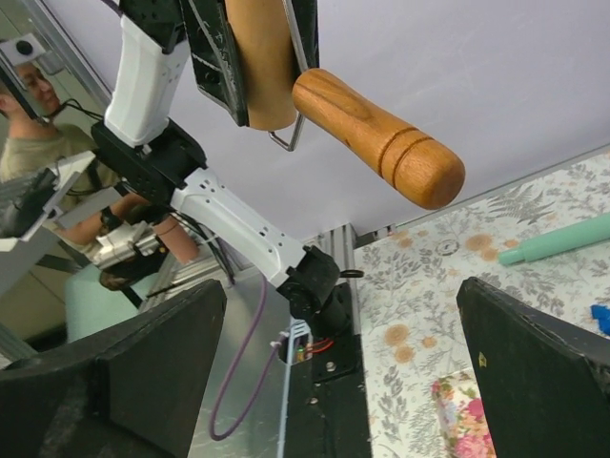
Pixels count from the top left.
### 5.9 cm of clearance, enough for the roller handle? Yes or no?
yes

### From the camera, how far is the roller handle in cm? Number only.
17.4

